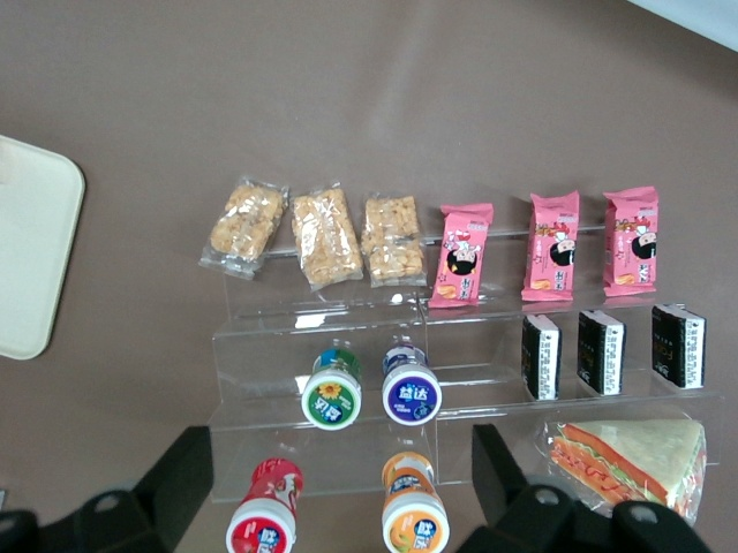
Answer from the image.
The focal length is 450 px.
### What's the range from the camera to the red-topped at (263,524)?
35.9 centimeters

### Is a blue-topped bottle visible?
yes

